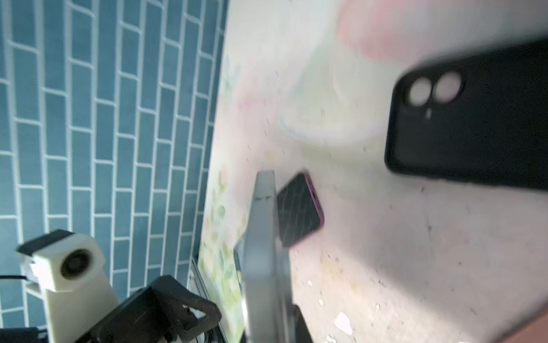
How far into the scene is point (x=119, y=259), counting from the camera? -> Approximately 585 millimeters
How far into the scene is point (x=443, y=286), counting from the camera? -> Approximately 151 millimeters
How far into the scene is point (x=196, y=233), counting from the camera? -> Approximately 688 millimeters
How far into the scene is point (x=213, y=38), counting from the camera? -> Approximately 596 millimeters
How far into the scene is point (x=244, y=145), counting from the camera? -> Approximately 431 millimeters
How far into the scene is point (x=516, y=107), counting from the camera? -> Approximately 131 millimeters
